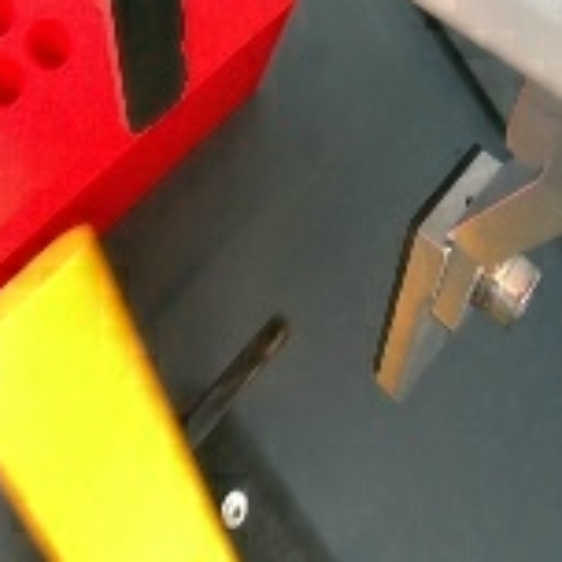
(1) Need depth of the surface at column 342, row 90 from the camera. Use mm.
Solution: About 307 millimeters from the camera.
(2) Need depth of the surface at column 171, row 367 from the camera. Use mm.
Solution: About 232 millimeters from the camera.
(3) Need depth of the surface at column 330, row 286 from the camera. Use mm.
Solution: About 272 millimeters from the camera.
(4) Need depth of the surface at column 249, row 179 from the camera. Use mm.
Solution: About 270 millimeters from the camera.
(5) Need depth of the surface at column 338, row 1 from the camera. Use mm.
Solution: About 323 millimeters from the camera.
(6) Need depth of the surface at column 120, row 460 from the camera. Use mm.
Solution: About 135 millimeters from the camera.
